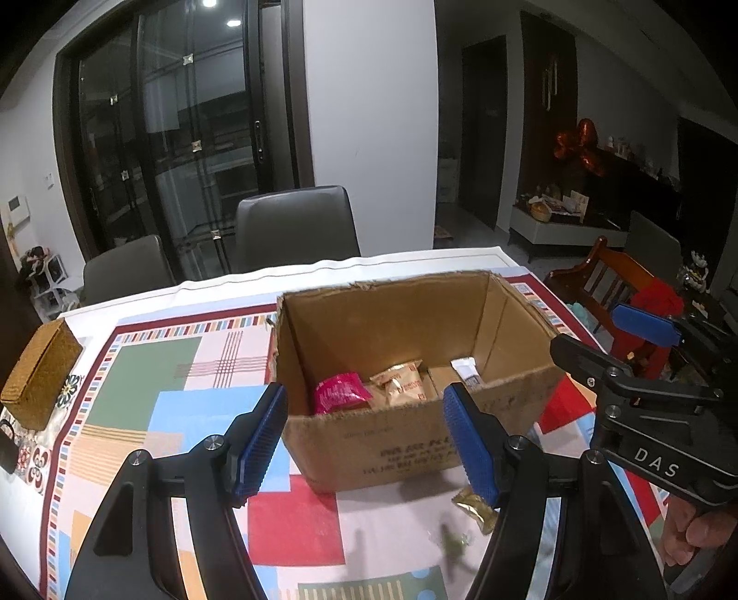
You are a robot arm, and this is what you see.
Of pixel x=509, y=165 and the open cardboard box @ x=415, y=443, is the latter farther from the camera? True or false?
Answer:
false
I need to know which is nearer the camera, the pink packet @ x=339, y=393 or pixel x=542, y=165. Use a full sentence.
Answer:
Between pixel x=542, y=165 and the pink packet @ x=339, y=393, the nearer to the camera turns out to be the pink packet @ x=339, y=393.
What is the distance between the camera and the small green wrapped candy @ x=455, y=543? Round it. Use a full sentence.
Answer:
The small green wrapped candy @ x=455, y=543 sits 20 centimeters from the camera.
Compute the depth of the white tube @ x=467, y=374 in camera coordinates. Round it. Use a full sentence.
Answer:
In camera coordinates, the white tube @ x=467, y=374 has a depth of 33 centimeters.
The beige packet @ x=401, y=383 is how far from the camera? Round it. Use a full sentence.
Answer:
The z-distance from the camera to the beige packet @ x=401, y=383 is 31 centimeters.
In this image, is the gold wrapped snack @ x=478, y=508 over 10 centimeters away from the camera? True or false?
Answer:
true
